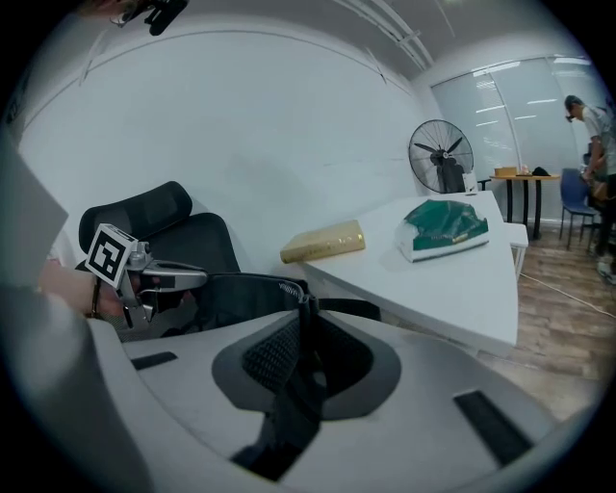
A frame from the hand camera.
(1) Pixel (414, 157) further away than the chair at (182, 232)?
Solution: yep
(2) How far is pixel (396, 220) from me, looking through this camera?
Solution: 51.0 cm
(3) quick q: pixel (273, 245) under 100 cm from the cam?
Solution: yep
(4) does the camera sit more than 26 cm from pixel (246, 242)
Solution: yep
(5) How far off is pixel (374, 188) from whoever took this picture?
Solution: 93.5 cm
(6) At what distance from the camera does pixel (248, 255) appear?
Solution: 56.1 cm
